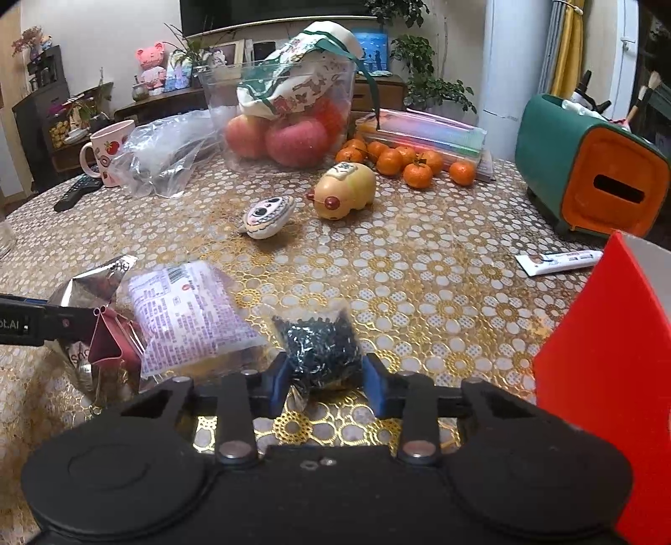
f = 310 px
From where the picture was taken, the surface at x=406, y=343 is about 19.2 cm away.
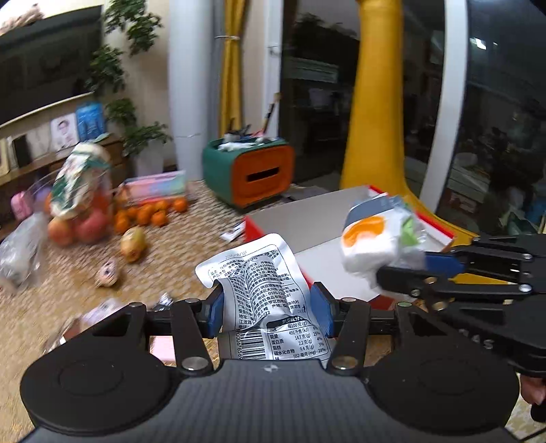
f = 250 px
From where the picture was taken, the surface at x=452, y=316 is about 9.0 cm away.
